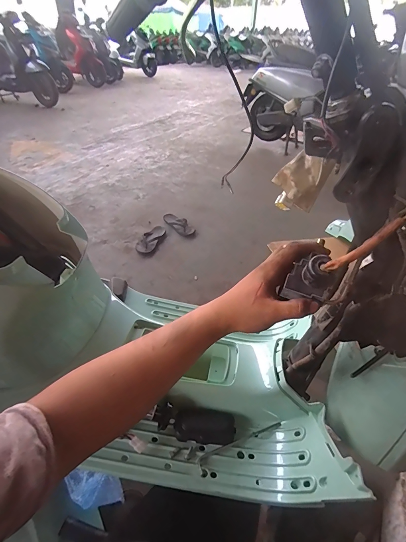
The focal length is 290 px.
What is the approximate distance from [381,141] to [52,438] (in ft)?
1.371

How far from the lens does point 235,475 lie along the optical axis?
0.484m

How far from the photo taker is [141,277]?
1.372 meters

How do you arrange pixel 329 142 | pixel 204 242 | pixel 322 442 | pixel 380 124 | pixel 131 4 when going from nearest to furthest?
pixel 380 124 → pixel 329 142 → pixel 131 4 → pixel 322 442 → pixel 204 242

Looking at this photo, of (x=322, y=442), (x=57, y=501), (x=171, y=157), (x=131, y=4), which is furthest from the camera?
(x=171, y=157)

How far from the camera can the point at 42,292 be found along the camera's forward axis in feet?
1.407

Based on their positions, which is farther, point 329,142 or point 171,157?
point 171,157

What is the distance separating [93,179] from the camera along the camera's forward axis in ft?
6.662

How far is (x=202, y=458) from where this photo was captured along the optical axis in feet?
1.641

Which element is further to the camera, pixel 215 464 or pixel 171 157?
pixel 171 157

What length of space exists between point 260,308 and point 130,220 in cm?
151.2

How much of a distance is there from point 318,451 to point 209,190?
1.855 metres

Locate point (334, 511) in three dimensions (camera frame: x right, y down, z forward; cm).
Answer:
(29.5, 54.1, 65.0)

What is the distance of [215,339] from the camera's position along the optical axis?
0.357 meters

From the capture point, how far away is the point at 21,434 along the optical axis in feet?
0.864

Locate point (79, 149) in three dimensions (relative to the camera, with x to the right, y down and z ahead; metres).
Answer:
(-1.040, -1.023, 2.431)

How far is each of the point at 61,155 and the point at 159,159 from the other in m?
0.774

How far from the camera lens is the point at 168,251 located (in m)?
1.486

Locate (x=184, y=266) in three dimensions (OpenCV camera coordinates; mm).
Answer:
(-90, -25, 1430)

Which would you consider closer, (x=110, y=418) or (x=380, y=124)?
(x=380, y=124)

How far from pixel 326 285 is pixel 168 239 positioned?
4.244 ft

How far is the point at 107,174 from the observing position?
2128mm

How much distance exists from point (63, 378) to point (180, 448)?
0.292 m
